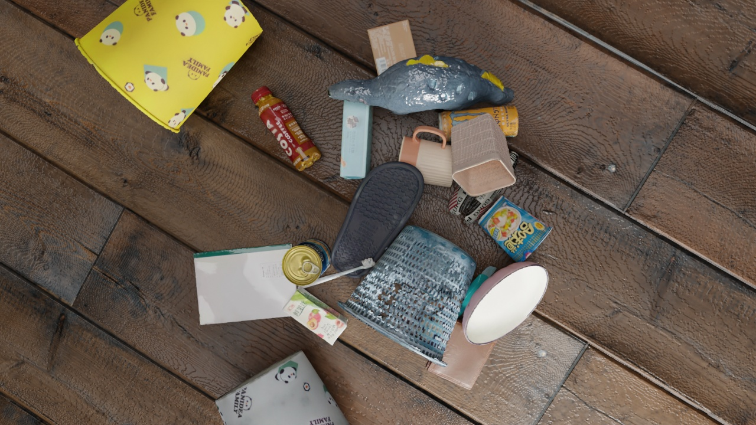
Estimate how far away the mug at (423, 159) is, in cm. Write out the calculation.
Opposite edges: (425, 125), (425, 183)
Actual span ≈ 11.0 cm
Span in pixels = 183 - 125 = 58 px
Focal length ≈ 540 px
Depth = focal length * actual span / span in pixels = 540 * 11.0 / 58 = 102.4 cm
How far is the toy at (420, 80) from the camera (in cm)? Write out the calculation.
Opposite edges: (328, 92), (497, 77)
Actual span ≈ 29.9 cm
Span in pixels = sqrt((497 - 328)^2 + (92 - 77)^2) = 170 px
Depth = focal length * actual span / span in pixels = 540 * 29.9 / 170 = 95.0 cm
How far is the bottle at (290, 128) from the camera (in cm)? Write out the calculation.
Opposite edges: (257, 89), (312, 165)
Actual span ≈ 18.4 cm
Span in pixels = sqrt((312 - 257)^2 + (165 - 89)^2) = 94 px
Depth = focal length * actual span / span in pixels = 540 * 18.4 / 94 = 105.7 cm
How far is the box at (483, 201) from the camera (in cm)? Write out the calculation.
Opposite edges: (513, 151), (454, 214)
Actual span ≈ 16.5 cm
Span in pixels = sqrt((513 - 454)^2 + (214 - 151)^2) = 86 px
Depth = focal length * actual span / span in pixels = 540 * 16.5 / 86 = 103.6 cm
